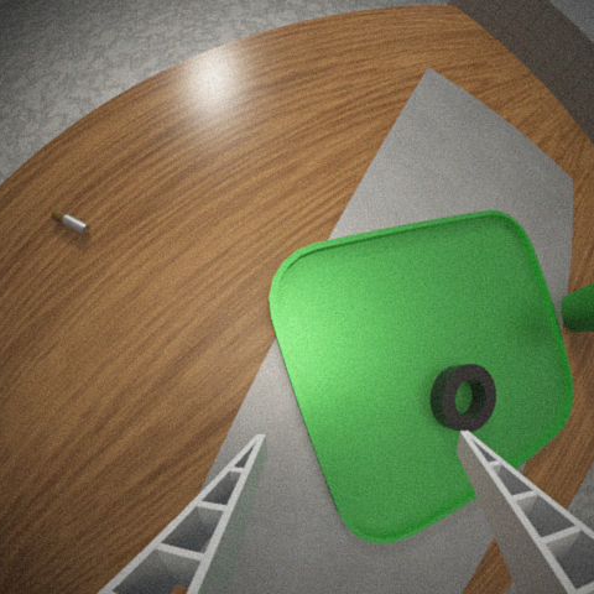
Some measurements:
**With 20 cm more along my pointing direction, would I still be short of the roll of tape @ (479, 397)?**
Nope

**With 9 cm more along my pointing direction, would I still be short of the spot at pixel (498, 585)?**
Nope

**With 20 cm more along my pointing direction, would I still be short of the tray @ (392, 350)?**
Nope

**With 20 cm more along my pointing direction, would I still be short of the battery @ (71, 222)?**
Nope

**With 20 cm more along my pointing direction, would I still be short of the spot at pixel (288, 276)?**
Nope

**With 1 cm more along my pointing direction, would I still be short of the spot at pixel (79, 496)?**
Yep

